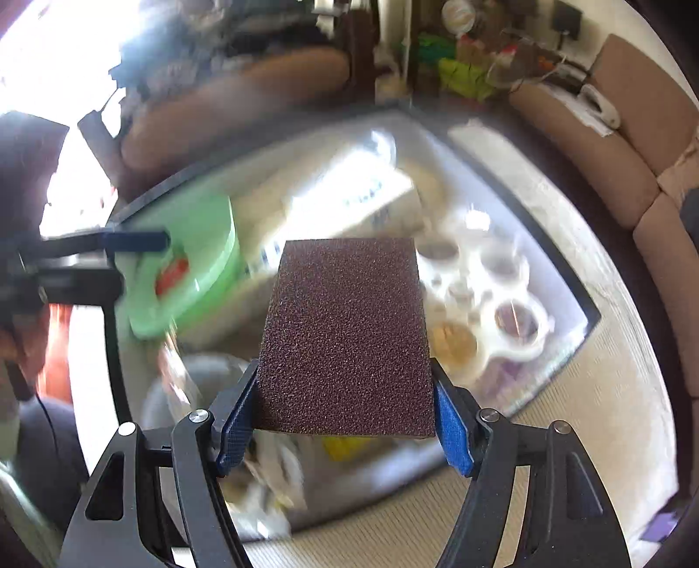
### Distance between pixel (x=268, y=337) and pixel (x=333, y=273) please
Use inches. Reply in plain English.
That's roughly 1.6 inches.

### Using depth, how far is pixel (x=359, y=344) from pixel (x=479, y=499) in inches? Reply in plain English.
2.9 inches or so.

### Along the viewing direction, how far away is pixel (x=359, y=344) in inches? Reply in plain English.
4.2 inches.

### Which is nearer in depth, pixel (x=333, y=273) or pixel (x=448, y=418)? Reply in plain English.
Closer: pixel (x=448, y=418)

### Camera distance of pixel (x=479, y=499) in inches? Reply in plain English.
Somewhere near 1.6 inches.

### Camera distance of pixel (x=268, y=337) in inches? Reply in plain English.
4.3 inches, roughly.

